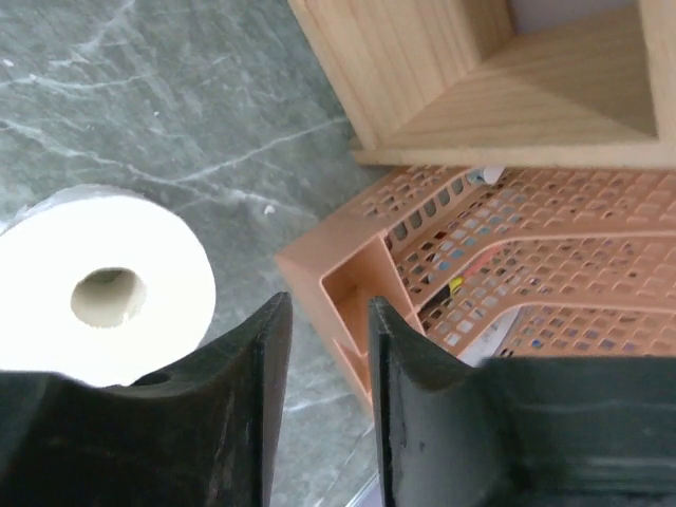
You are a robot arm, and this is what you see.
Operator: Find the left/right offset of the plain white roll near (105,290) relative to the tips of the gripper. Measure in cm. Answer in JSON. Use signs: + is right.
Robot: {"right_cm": -13.4}
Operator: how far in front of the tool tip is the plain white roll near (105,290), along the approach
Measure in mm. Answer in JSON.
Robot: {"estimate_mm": 49}
